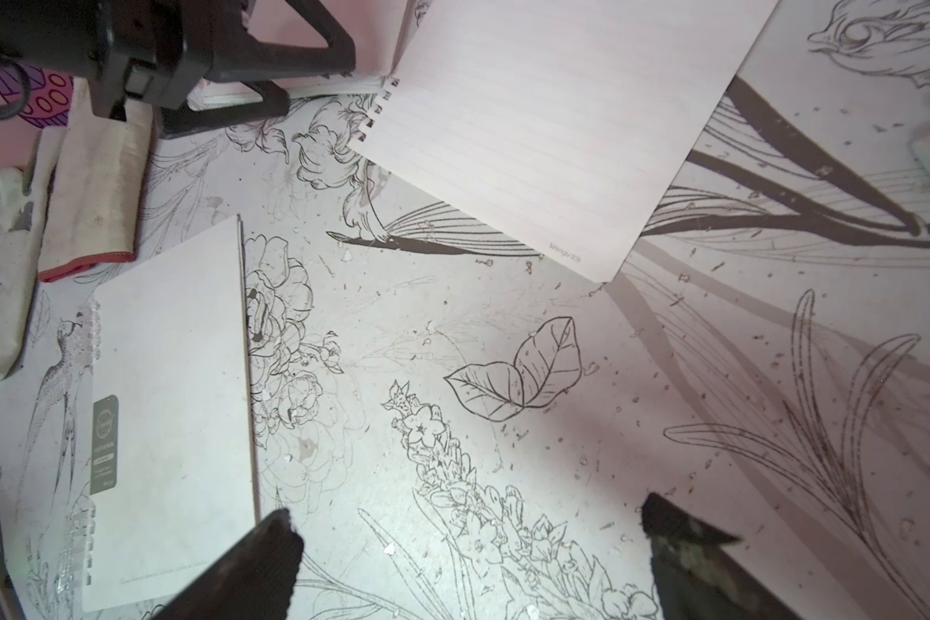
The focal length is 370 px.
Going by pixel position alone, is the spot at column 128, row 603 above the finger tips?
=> No.
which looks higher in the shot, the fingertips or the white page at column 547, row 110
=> The white page at column 547, row 110 is higher in the shot.
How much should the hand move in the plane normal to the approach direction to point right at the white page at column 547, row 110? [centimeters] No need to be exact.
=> Aligning the claw with the white page at column 547, row 110 in the gripper frame takes 4 centimeters to the right and 9 centimeters up.
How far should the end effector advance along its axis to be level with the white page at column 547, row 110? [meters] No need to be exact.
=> The axial distance from the jaws to the white page at column 547, row 110 is 0.15 meters.
